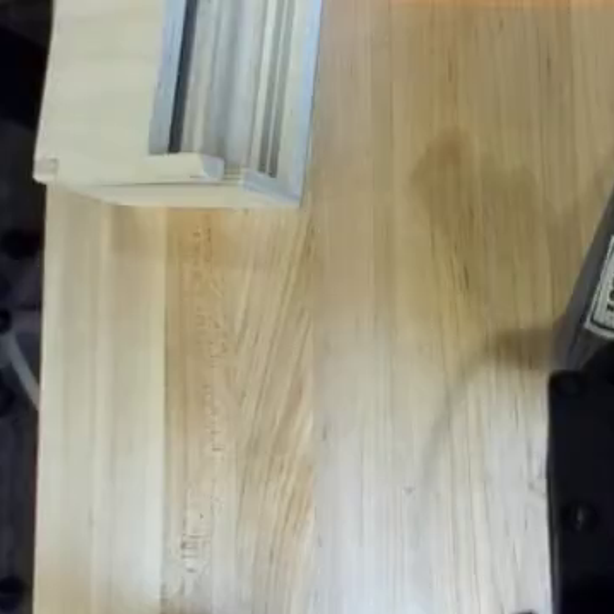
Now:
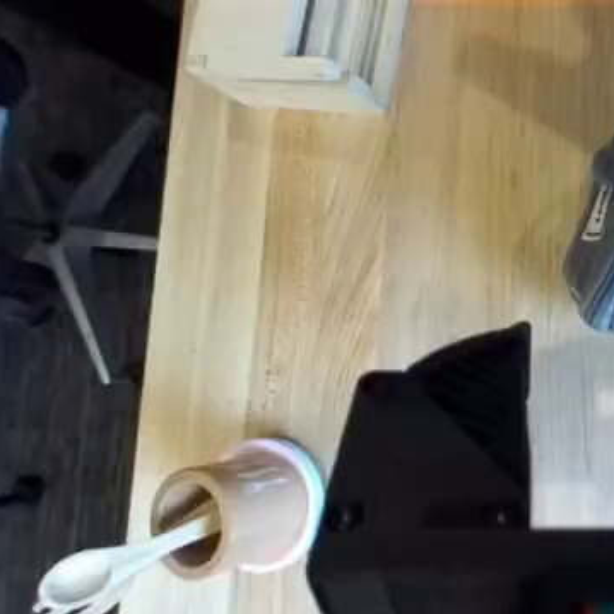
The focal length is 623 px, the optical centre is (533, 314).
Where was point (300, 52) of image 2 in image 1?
[172, 148]
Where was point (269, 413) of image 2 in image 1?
[188, 600]
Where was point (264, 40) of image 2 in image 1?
[124, 134]
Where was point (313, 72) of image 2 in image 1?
[189, 173]
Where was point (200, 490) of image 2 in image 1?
out of view
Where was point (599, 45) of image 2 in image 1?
[557, 96]
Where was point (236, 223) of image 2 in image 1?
[131, 355]
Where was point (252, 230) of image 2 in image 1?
[150, 363]
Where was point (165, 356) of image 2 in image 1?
[57, 530]
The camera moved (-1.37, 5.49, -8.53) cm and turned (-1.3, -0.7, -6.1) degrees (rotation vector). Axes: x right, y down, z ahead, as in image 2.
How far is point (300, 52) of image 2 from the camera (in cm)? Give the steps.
In image 1: (172, 148)
Lens distortion: small
With the camera's turn undone = (172, 148) rotated by (1.3, 0.7, 6.1) degrees = (200, 97)
Disparity in x = 200 - 300 = -100 px
Pixels from centre = 200 - 533 = -333 px
Depth = (focal length × move right - pixels from centre × move ahead) / disparity = (623 × (-1.37) - (-333) × (-8.53)) / (-100) = (-853.51 - 2840.49) / (-100) = -3694 / (-100) = 36.9 cm
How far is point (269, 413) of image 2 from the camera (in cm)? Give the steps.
In image 1: (188, 600)
Lens distortion: small
With the camera's turn undone = (188, 600) rotated by (1.3, 0.7, 6.1) degrees = (174, 544)
Disparity in y = 544 - 413 = 131 px
Pixels from centre = 544 - 314 = 230 px
Depth = (focal length × move down - pixels from centre × move ahead) / disparity = (623 × 5.49 - 230 × (-8.53)) / 131 = (3420.27 - (-1961.9)) / 131 = 5382.17 / 131 = 41.1 cm
